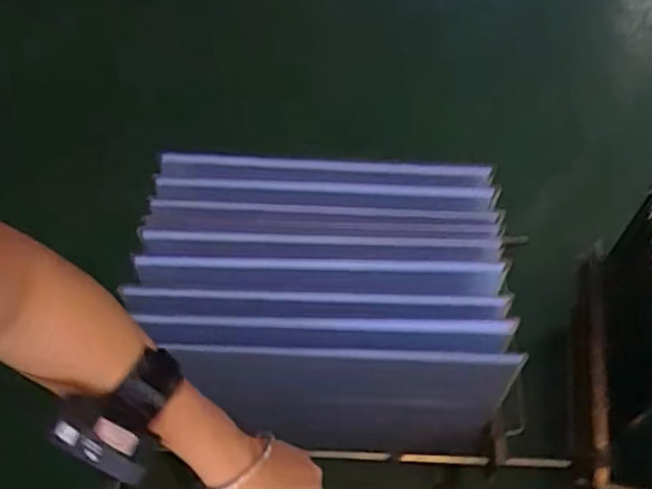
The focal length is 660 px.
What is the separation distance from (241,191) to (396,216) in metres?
0.207

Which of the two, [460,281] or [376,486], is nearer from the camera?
[460,281]

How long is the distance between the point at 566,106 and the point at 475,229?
1088 mm

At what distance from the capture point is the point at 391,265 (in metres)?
0.833

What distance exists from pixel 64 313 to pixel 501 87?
5.075ft

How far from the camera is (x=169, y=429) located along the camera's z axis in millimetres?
477

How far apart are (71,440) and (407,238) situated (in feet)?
1.747

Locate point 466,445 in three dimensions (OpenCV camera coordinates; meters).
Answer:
(0.189, 0.271, 0.895)

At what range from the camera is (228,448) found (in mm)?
489

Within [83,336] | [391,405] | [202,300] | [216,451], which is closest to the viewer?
[83,336]

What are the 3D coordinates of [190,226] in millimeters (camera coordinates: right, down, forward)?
(-174, -23, 850)

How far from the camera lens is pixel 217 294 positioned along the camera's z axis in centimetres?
79.5

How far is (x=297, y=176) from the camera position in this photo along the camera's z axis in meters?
0.889

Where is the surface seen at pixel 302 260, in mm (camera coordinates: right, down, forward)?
(-29, 19, 827)

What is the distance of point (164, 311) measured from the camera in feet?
2.529

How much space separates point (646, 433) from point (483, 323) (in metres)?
0.286

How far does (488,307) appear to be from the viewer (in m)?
0.798

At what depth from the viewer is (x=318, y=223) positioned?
2.871 feet

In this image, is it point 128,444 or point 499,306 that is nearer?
point 128,444

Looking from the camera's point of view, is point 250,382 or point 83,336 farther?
point 250,382

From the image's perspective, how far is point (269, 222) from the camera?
87.3 centimetres

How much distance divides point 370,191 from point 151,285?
0.314 metres

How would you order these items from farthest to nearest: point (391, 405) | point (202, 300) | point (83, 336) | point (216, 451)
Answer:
1. point (391, 405)
2. point (202, 300)
3. point (216, 451)
4. point (83, 336)
